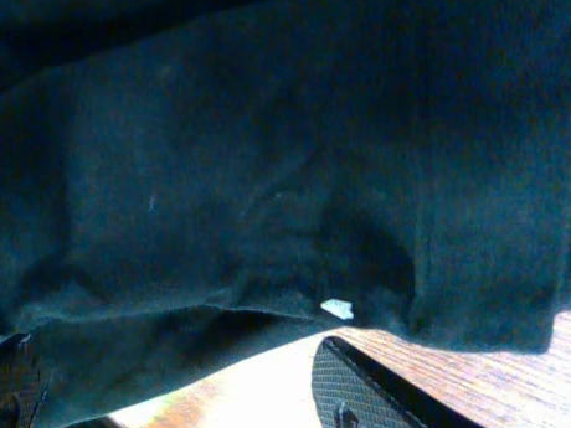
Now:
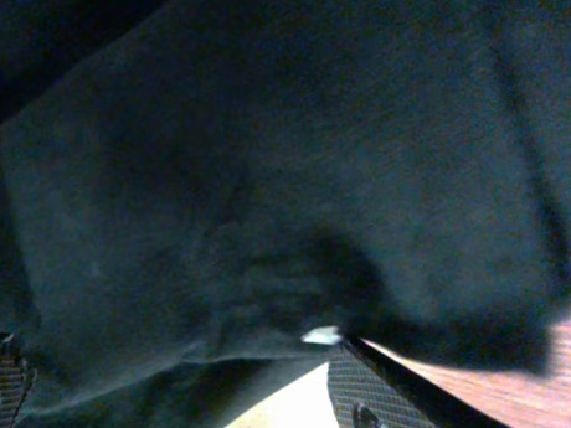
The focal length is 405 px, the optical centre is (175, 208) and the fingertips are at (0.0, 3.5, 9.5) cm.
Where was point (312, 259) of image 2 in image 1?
[349, 241]
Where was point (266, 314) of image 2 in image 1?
[294, 279]
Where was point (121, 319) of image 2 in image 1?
[163, 254]
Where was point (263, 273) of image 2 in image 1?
[301, 243]
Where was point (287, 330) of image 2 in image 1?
[310, 296]
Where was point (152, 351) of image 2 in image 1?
[184, 288]
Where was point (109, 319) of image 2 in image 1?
[153, 252]
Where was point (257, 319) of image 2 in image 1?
[285, 281]
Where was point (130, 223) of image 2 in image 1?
[197, 172]
